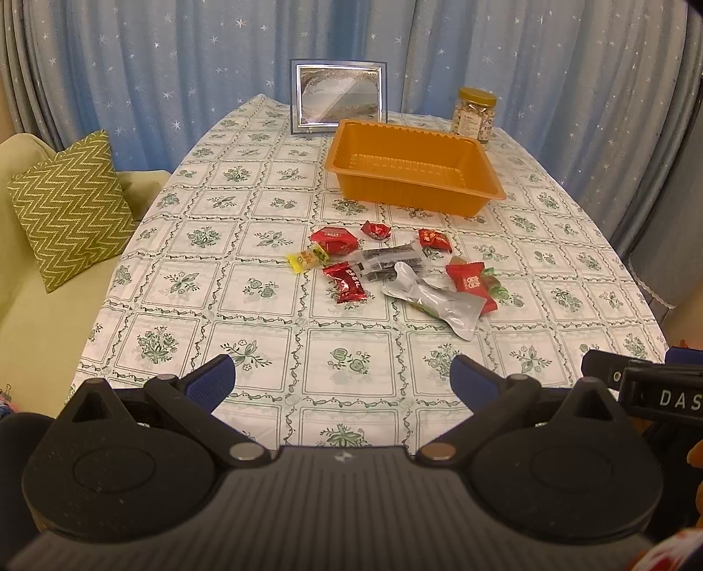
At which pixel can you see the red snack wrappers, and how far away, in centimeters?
(469, 281), 35.5 centimeters

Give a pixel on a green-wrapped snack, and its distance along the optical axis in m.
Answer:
(422, 309), 0.351 m

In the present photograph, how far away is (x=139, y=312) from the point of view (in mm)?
322

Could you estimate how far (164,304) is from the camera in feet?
1.10

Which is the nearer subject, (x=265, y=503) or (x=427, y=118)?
(x=265, y=503)

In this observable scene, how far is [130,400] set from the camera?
0.261 feet

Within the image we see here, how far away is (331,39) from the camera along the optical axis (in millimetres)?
767

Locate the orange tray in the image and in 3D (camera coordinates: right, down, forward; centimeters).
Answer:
(413, 164), at (13.4, -21.6, 59.3)

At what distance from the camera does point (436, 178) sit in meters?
0.56

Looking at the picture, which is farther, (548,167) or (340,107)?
(548,167)

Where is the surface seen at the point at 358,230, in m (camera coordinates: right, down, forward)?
(0.021, -0.066, 0.449)

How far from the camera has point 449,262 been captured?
1.359ft

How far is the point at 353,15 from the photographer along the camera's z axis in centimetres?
71.9

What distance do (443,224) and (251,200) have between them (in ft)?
0.97

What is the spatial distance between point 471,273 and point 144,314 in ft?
1.24

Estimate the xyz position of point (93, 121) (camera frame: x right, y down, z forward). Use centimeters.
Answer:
(-90.9, -56.9, 83.0)

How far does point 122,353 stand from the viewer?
28.3 cm

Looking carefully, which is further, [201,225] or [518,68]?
[518,68]

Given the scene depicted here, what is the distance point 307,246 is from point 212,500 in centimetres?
37.9

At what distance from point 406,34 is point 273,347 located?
0.87m
